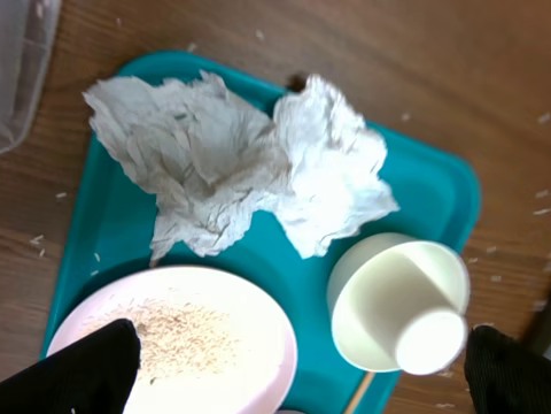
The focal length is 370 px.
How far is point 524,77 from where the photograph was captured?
300 millimetres

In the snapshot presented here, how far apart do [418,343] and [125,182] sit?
22.8 centimetres

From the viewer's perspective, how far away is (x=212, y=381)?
316 millimetres

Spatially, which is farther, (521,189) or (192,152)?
(521,189)

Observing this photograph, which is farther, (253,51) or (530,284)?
(530,284)

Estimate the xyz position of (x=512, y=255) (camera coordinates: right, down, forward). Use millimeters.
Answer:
(240, 50, 359)

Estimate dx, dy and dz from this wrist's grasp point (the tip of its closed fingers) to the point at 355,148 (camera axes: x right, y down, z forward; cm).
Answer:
(4.9, -7.4, 16.1)

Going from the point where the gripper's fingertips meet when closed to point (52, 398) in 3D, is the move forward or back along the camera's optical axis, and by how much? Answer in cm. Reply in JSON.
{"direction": "back", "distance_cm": 2.8}

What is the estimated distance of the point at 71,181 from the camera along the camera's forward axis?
0.26m

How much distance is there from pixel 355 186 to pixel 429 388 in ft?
0.86

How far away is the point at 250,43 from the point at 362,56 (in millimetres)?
82

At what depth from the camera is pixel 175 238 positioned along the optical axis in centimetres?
27.2

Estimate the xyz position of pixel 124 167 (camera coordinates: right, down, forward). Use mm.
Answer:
(-98, -26, 250)

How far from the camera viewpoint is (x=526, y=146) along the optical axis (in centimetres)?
32.2

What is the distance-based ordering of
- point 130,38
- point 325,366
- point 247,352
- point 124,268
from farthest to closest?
point 325,366
point 247,352
point 124,268
point 130,38

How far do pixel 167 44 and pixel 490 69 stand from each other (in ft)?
0.82

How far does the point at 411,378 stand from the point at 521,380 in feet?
1.19

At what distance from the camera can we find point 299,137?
9.72 inches

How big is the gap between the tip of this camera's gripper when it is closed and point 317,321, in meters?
0.25

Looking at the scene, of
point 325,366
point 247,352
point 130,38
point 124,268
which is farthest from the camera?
point 325,366

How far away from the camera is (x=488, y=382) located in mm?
82

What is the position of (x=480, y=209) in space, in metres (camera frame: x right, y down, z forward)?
(0.191, 0.003, 0.333)

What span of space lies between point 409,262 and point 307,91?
15.3cm

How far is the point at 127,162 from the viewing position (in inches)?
9.78

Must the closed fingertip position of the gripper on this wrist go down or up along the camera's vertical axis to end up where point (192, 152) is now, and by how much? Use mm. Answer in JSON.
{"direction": "up", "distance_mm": 70}

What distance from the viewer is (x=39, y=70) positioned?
0.23m
